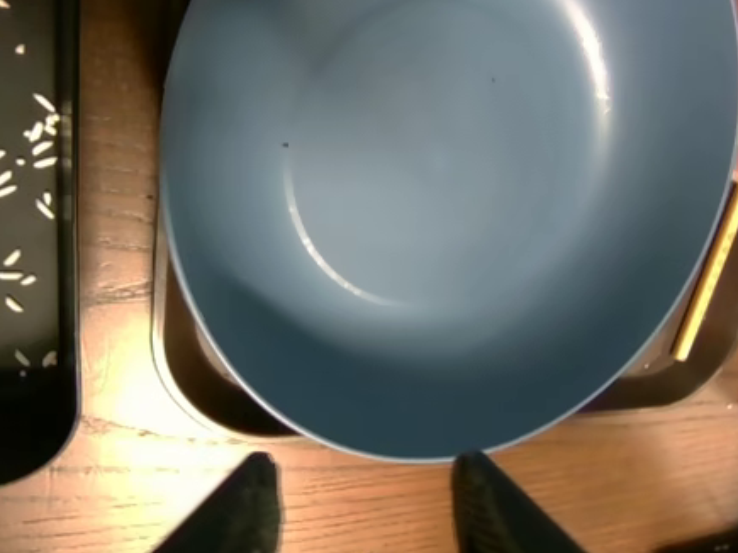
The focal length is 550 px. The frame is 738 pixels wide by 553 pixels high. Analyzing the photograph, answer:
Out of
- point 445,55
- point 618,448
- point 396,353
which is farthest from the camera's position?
point 618,448

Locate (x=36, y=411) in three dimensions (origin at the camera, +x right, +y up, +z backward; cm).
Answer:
(-11.3, -4.6, -18.4)

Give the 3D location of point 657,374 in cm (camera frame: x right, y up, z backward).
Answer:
(15.8, -5.4, -30.2)

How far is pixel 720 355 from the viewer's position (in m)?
0.300

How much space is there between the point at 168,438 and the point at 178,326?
0.049m

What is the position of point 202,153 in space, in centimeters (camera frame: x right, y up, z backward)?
(-4.8, 3.5, -15.9)

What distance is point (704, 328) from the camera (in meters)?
0.300

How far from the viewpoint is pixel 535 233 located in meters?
0.240

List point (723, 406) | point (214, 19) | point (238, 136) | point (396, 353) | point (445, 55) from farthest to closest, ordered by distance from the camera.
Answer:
point (723, 406) > point (396, 353) > point (445, 55) > point (238, 136) > point (214, 19)

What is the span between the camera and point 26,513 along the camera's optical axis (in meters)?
0.201

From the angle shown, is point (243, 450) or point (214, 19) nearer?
point (214, 19)

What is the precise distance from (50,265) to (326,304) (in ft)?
0.315

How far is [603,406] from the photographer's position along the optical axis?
0.911 ft

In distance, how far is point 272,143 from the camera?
0.614 feet

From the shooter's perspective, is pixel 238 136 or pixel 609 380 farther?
pixel 609 380

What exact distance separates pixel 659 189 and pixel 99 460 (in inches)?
9.57

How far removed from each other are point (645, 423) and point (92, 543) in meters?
0.291

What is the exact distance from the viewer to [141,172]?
17.9 centimetres

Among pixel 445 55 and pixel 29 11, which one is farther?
pixel 445 55

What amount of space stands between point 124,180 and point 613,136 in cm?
18.8

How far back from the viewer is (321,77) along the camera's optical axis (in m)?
0.188

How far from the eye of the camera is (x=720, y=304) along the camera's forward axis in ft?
0.980

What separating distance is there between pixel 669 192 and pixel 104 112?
20.8cm
